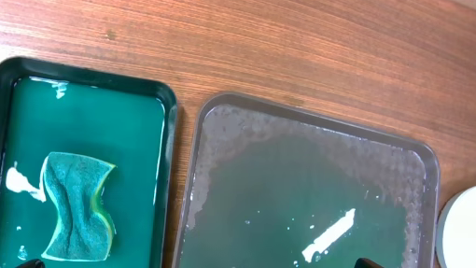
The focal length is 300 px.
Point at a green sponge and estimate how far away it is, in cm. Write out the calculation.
Location: (76, 173)
Endpoints: (78, 261), (79, 155)
Apparent size = √((79 - 78)² + (261 - 155)²) = 106 px
Real size ≈ 11.0 cm
Depth = focal length · real size / apparent size = 300 · 11.0 / 106 = 31.1 cm
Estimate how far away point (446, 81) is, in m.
0.509
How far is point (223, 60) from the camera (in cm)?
40.3
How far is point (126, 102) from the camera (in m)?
0.360
